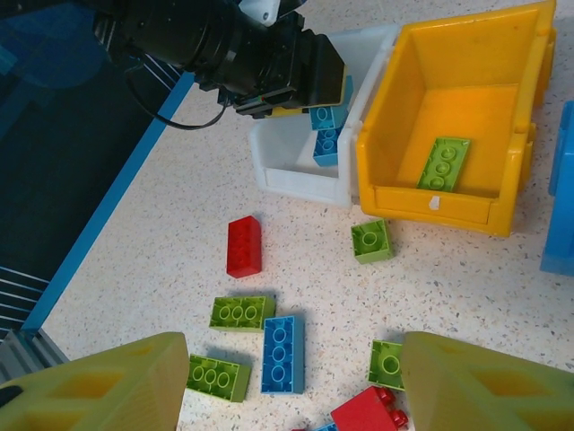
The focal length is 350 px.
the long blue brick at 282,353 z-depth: 0.313 meters
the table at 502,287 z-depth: 0.265 meters
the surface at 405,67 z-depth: 0.330 meters
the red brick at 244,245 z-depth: 0.384 meters
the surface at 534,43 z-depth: 0.258 meters
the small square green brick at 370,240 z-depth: 0.320 meters
